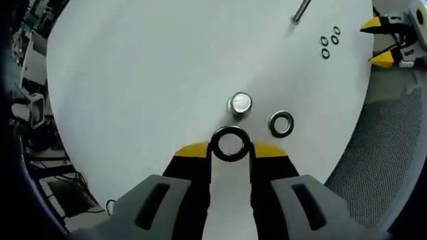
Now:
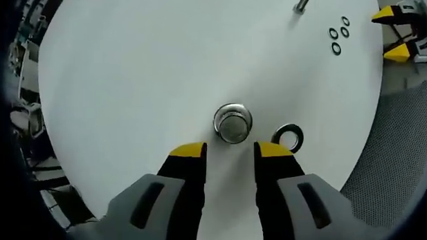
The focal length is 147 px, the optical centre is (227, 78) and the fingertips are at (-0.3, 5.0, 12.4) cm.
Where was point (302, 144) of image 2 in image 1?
[293, 130]
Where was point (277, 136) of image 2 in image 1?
[272, 121]
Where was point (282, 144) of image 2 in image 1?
[276, 129]
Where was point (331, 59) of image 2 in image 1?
[320, 63]
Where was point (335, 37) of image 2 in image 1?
[325, 43]
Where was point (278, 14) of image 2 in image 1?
[277, 24]
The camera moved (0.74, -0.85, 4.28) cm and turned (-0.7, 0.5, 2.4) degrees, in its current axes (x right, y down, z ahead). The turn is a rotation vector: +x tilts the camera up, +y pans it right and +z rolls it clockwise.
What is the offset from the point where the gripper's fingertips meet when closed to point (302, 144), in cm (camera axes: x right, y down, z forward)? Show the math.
Match in image 1: (293, 130)
Lens distortion: too large to triangulate
Depth by eye ≈ 13.7 cm
Right of the camera ≈ 8.4 cm
Down from the camera ≈ 7.4 cm
From the fingertips = (right, down, depth) − fingertips = (8.4, 7.4, 13.7) − (-0.3, 5.0, 12.4) = (8.7, 2.4, 1.3) cm
Is that point where the fingertips would close? no
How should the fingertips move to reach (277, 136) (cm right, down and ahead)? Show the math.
Match in image 1: (272, 121)
Lens distortion: too large to triangulate
Depth by eye ≈ 14.1 cm
Right of the camera ≈ 5.3 cm
Down from the camera ≈ 6.2 cm
From the fingertips = (right, down, depth) − fingertips = (5.3, 6.2, 14.1) − (-0.3, 5.0, 12.4) = (5.6, 1.2, 1.7) cm
Is that point where the fingertips would close? no
